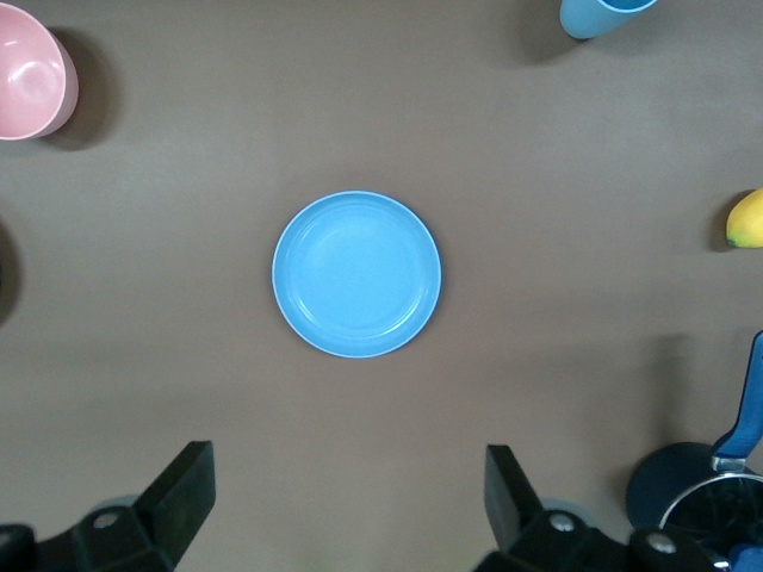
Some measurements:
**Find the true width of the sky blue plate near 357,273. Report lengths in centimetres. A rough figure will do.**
about 20 cm

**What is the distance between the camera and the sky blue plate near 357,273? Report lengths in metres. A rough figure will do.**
about 0.56 m

